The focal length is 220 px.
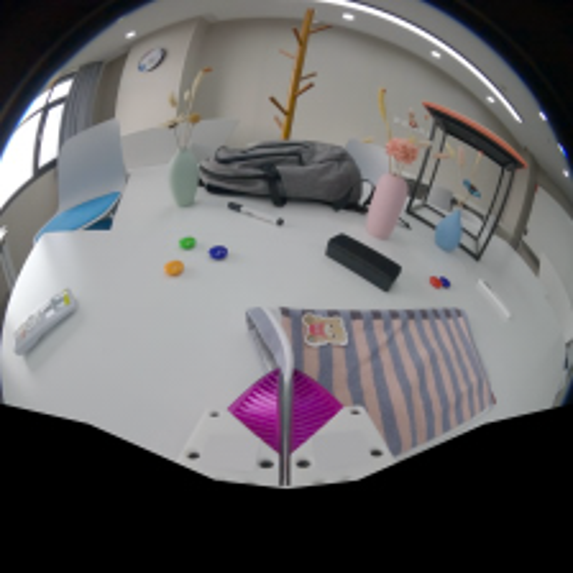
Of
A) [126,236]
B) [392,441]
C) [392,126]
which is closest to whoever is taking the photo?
[392,441]

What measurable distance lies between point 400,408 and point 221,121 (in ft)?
4.989

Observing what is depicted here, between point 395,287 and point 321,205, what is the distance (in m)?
0.341

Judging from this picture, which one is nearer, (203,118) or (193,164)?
(193,164)

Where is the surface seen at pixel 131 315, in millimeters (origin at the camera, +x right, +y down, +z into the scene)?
(-191, 37, 225)

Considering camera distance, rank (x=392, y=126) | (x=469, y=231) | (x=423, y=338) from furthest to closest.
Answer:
1. (x=392, y=126)
2. (x=469, y=231)
3. (x=423, y=338)

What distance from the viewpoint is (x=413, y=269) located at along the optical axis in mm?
410

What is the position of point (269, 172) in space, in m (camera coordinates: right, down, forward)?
(-0.040, -0.270, 0.487)

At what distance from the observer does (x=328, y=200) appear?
576mm

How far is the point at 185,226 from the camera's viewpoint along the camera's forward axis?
40.4 cm

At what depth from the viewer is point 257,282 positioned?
30.8 cm

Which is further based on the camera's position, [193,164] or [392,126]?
[392,126]

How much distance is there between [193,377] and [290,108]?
44.53 inches

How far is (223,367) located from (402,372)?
0.618ft

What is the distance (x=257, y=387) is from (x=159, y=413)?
11.3 centimetres

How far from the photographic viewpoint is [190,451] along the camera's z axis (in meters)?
0.064

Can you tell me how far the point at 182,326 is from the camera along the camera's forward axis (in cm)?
23.1

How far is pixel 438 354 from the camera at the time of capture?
0.815 ft

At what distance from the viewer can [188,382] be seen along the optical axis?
18.3 centimetres

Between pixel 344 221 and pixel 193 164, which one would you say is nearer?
pixel 193 164

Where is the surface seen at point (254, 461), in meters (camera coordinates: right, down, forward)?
(-0.012, 0.065, 0.063)

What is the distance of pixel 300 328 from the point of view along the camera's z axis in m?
0.243

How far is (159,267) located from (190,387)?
20.1cm
